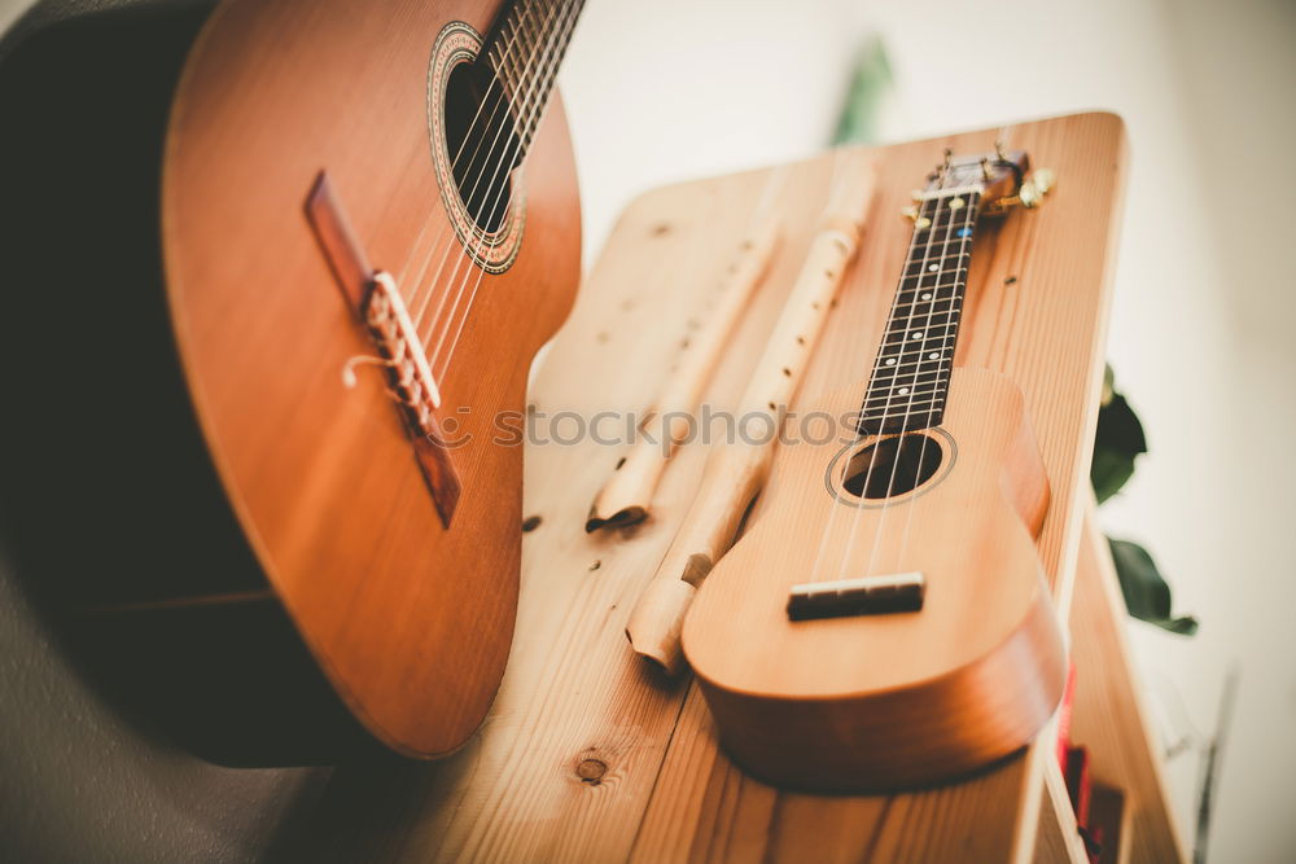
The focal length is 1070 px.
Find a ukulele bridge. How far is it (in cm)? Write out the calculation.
Position in the image: (857, 596)
Edges: (788, 604), (925, 590)
Size in pixels = √((925 − 788)² + (604 − 590)²) = 138 px
Real size ≈ 6.7 cm
Distance = focal length × real size / size in pixels = 1070 × 6.7 / 138 = 51.9 cm
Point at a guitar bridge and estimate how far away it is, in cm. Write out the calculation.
Position in the image: (389, 342)
Edges: (319, 176), (454, 513)
Size in pixels = √((454 − 319)² + (513 − 176)²) = 363 px
Real size ≈ 18.8 cm
Distance = focal length × real size / size in pixels = 1070 × 18.8 / 363 = 55.4 cm
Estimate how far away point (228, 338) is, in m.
0.46
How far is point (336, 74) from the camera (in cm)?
56.5
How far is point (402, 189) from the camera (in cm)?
59.5
